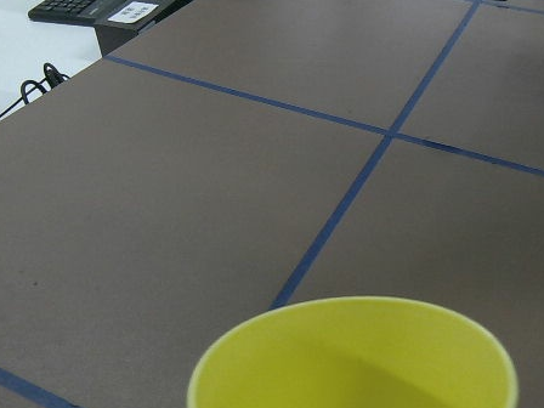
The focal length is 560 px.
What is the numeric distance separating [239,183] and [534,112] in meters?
0.35

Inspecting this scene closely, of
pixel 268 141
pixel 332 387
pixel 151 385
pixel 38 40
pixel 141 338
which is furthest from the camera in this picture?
pixel 38 40

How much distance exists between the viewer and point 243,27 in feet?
2.66

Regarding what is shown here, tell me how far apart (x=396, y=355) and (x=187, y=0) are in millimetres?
957

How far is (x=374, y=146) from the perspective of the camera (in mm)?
589

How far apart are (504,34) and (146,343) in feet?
2.10

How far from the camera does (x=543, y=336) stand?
1.325ft

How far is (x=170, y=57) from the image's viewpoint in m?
0.75

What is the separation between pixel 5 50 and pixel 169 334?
2.420 ft

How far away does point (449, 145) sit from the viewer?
0.59m

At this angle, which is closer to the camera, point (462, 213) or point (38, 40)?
point (462, 213)

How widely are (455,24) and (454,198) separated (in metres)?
0.38

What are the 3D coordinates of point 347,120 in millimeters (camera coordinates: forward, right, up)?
(626, 85, 93)

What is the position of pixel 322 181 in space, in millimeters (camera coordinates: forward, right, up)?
(551, 50, 22)

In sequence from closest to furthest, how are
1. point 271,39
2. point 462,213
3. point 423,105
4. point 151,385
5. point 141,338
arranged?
point 151,385, point 141,338, point 462,213, point 423,105, point 271,39

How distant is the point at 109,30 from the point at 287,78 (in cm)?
35.5

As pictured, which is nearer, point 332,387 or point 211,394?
point 211,394

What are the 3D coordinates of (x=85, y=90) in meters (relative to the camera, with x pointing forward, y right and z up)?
(0.695, -0.221, 0.135)

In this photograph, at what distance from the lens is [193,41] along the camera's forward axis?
2.567 ft

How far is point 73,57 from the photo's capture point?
37.00 inches

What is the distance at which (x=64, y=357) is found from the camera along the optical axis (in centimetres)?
41.6

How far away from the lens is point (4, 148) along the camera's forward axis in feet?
2.01

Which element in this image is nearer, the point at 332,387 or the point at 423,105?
the point at 332,387
